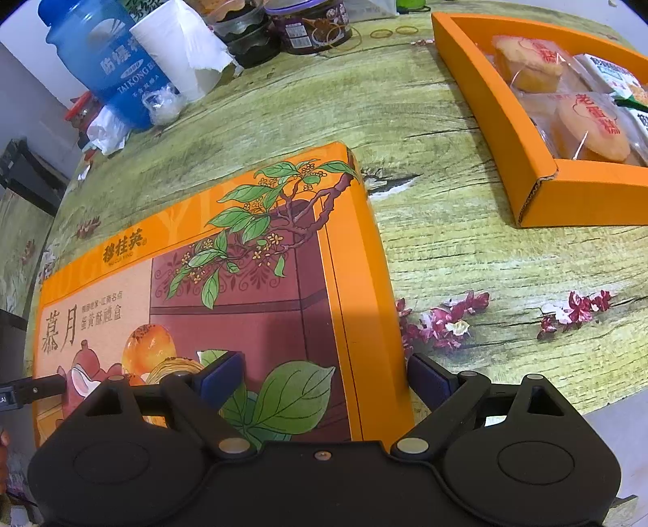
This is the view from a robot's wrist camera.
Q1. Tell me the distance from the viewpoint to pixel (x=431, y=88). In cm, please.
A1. around 23.1 cm

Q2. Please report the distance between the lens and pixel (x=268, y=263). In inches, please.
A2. around 6.0 in

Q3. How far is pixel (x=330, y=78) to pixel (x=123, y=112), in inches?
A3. around 12.0 in

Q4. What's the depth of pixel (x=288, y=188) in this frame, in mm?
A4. around 164 mm

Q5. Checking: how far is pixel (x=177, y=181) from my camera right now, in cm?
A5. around 28.1 cm

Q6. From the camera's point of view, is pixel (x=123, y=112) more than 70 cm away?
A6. no

